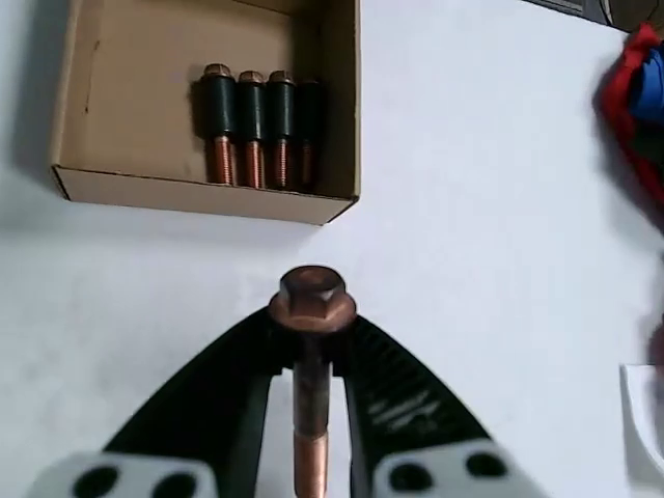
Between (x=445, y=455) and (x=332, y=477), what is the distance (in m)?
0.221

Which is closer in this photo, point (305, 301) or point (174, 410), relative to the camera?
point (174, 410)

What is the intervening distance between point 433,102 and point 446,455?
1.130ft

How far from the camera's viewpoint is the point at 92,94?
0.282 meters

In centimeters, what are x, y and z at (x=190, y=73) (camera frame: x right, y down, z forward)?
(-9.4, -11.6, 30.9)

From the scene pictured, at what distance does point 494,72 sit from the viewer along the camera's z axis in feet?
1.361

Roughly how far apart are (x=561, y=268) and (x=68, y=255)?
1.157ft

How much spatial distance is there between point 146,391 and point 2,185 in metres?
0.136

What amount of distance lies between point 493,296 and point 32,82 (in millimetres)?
332

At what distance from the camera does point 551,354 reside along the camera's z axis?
1.165 feet

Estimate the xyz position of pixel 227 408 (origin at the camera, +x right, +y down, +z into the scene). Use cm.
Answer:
(-2.1, 3.1, 9.2)

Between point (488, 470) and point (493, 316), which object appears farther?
point (493, 316)

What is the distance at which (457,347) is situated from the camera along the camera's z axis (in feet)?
1.076

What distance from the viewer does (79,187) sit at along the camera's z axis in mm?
240

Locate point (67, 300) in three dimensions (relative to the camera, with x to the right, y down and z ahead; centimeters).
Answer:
(-14.2, 2.7, 25.1)

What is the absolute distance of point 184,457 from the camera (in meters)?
0.079

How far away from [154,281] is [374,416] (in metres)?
0.209

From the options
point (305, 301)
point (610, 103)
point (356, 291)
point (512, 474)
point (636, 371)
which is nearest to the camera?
point (512, 474)

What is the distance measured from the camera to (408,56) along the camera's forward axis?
0.384 meters

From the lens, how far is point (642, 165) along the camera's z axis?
1.417ft

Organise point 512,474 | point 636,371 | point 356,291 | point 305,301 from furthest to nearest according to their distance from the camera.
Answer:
1. point 636,371
2. point 356,291
3. point 305,301
4. point 512,474

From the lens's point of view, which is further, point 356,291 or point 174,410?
point 356,291

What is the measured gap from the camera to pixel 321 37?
34.9 cm
